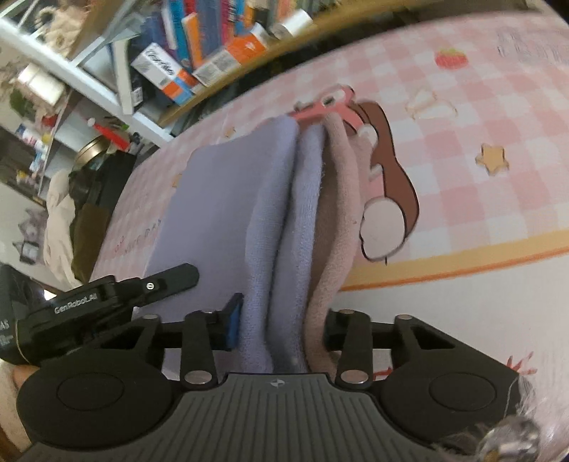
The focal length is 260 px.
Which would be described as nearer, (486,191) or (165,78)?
(486,191)

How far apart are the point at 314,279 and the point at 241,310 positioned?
3.8 cm

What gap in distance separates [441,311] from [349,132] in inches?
6.46

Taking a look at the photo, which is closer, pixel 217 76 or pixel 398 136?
pixel 398 136

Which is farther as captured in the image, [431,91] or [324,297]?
[431,91]

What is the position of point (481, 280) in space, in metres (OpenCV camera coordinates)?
(0.108, 0.023, 0.107)

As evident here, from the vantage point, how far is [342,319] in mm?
97

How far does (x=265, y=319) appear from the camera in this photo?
0.124 m

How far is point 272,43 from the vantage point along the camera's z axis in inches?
13.33

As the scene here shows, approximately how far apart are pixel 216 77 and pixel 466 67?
395mm

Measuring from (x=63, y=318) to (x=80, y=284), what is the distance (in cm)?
59.8

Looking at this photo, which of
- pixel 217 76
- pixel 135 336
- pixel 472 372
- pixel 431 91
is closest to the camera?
pixel 472 372

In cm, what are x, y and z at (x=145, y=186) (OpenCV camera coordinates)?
(-27.3, -10.7, 49.9)

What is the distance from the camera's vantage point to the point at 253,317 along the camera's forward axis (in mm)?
119

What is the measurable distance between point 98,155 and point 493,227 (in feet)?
2.974

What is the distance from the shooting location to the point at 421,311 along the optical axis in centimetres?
12.3

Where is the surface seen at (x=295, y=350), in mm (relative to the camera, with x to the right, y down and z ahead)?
(8, 50, 110)

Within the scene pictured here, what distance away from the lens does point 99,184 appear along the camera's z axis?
0.609 metres

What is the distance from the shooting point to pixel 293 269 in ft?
0.421

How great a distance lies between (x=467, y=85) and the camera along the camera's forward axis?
0.153m

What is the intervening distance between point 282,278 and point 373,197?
0.090 m

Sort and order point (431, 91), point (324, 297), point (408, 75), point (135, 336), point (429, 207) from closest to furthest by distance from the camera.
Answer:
point (135, 336) < point (324, 297) < point (429, 207) < point (431, 91) < point (408, 75)

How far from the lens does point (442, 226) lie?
13.4cm
